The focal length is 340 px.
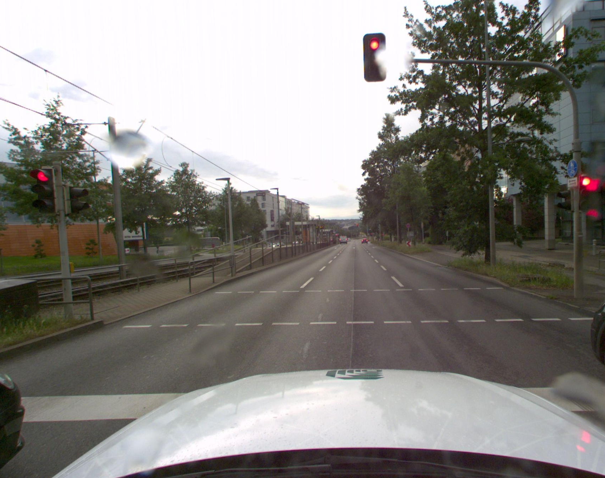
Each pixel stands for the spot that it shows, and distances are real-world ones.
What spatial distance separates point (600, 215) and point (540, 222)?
1880cm

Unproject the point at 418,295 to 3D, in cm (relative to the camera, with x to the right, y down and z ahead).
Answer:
(320, 153, 908)

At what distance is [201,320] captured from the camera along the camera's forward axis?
23.5 ft

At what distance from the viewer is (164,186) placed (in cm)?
4522

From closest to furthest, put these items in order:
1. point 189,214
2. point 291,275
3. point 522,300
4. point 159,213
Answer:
1. point 522,300
2. point 291,275
3. point 159,213
4. point 189,214

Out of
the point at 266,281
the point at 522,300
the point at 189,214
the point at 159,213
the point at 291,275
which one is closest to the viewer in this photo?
the point at 522,300

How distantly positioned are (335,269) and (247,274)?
485 cm

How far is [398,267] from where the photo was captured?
17992mm

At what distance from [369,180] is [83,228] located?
128 feet

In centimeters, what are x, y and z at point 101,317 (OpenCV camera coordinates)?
(-414, 163, 787)

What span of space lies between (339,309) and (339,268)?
11.2 meters

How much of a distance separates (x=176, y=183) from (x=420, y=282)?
49699mm

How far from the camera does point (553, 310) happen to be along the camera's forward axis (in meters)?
6.42

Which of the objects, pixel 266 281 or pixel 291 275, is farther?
pixel 291 275

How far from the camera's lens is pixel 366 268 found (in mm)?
18375

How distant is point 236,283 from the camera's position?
1302 centimetres

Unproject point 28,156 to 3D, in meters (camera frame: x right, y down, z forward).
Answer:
(-23.23, -6.95, 33.14)

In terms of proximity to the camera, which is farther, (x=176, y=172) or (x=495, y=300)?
(x=176, y=172)

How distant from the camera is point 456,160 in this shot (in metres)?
14.6

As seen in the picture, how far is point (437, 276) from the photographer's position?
13.1 m

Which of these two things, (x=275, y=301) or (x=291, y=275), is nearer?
(x=275, y=301)

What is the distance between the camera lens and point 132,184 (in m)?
43.6

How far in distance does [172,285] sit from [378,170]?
34.3 metres
